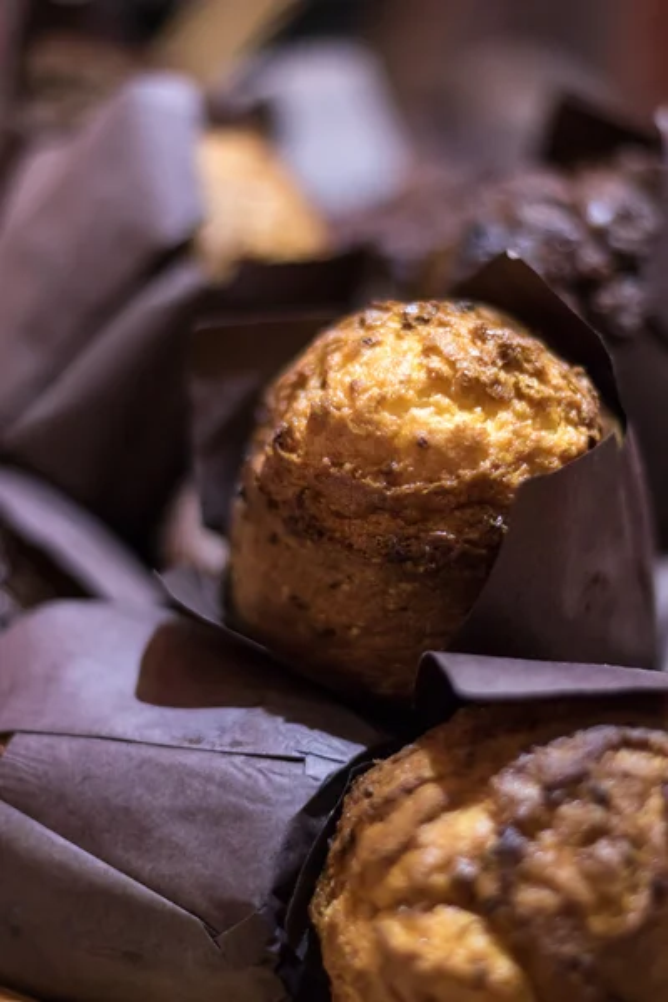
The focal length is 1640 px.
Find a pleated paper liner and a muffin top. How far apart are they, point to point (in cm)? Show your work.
Pleated paper liner: at (551, 516), depth: about 32.0 cm
Muffin top: at (420, 416), depth: about 32.1 cm
Gap across the image: about 3.2 cm
Depth gap = 32.1 - 32.0 = 0.1 cm
Straight-line distance = sqrt(gap across the image^2 + depth gap^2) = sqrt(3.2^2 + 0.1^2) = 3.2 cm
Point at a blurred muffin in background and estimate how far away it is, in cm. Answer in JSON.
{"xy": [575, 234], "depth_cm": 43.7}
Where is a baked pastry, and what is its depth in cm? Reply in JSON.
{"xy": [393, 483], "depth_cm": 32.2}
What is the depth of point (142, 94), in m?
0.478
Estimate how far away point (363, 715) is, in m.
0.347
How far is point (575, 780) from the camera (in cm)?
29.7
